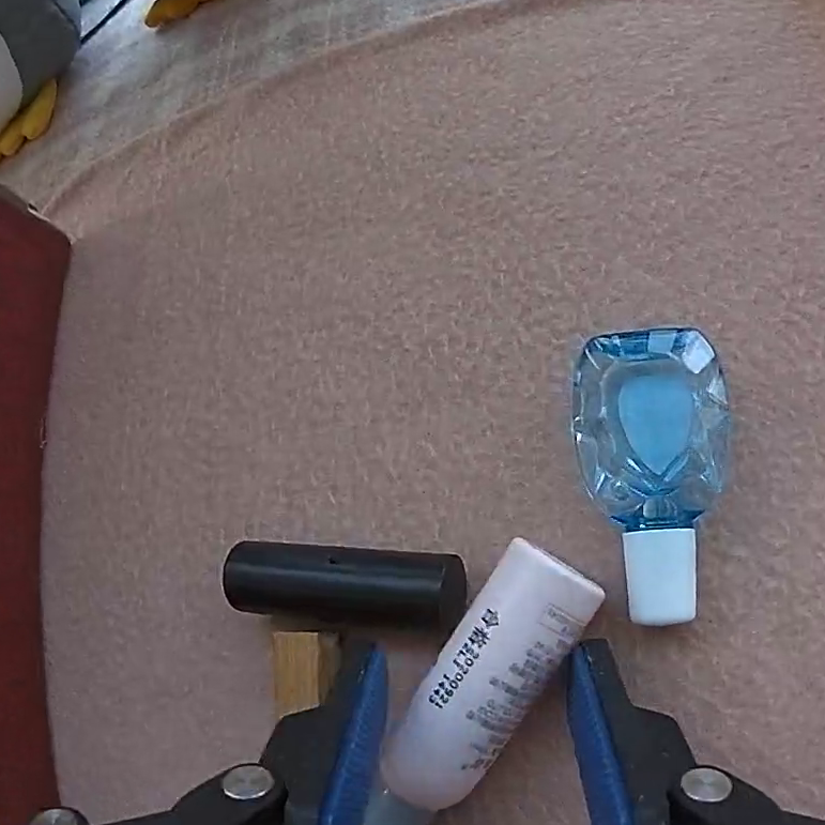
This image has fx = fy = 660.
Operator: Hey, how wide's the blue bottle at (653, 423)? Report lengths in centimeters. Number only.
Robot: 2.8
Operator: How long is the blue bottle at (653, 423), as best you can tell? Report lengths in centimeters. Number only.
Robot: 5.5
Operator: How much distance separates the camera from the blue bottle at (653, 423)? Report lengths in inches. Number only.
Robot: 4.6
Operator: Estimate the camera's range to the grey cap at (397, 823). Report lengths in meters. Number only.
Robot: 0.118
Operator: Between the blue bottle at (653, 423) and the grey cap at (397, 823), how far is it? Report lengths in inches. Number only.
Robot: 3.6
